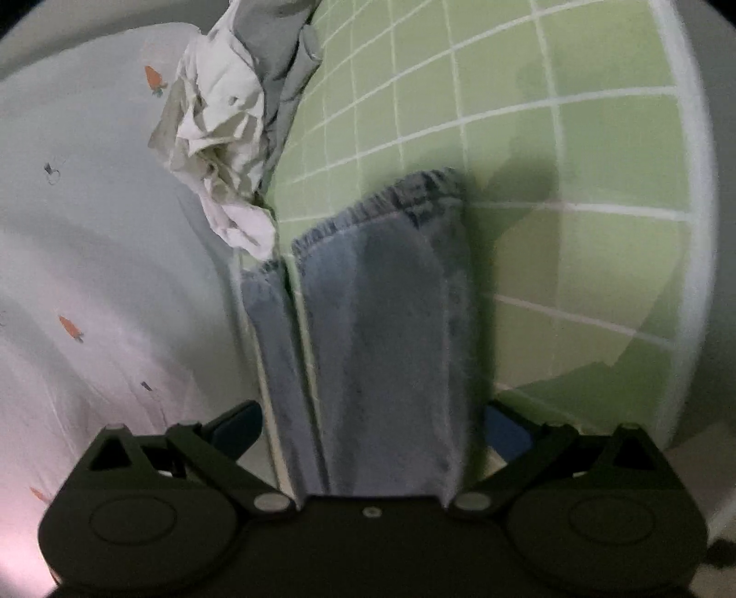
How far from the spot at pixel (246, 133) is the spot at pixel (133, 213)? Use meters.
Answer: About 0.328 m, straight-line.
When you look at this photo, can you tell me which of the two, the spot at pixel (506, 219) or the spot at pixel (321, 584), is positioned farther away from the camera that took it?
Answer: I think the spot at pixel (506, 219).
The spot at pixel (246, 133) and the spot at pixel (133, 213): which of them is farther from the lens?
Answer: My answer is the spot at pixel (133, 213).
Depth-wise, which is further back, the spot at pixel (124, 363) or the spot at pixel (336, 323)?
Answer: Looks like the spot at pixel (124, 363).
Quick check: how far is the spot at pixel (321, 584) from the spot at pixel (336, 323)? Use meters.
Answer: Roughly 0.216 m in a straight line.
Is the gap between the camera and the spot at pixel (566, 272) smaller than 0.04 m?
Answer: No.
